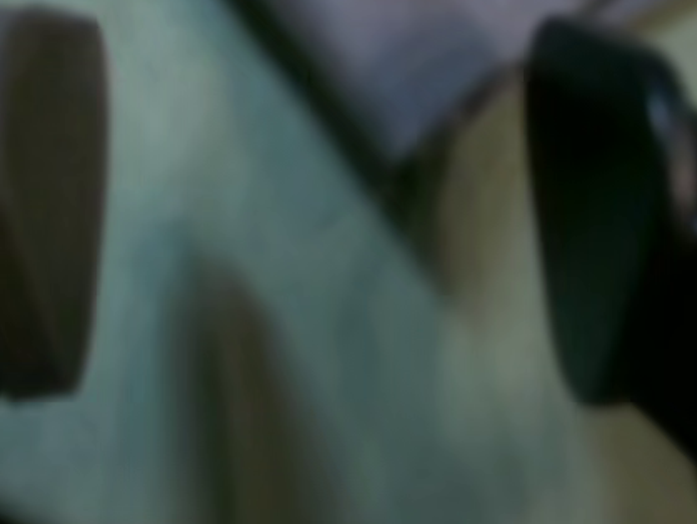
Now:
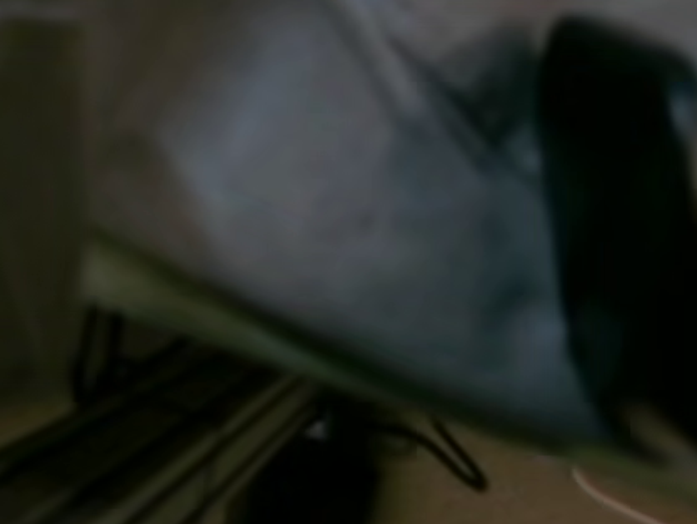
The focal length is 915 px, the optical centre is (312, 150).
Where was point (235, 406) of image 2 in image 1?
hidden
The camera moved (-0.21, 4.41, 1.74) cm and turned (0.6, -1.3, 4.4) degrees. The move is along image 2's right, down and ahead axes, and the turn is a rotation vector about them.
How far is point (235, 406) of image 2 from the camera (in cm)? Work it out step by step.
Same point in image 1: hidden, so can't triangulate
Estimated depth ~ 48.6 cm
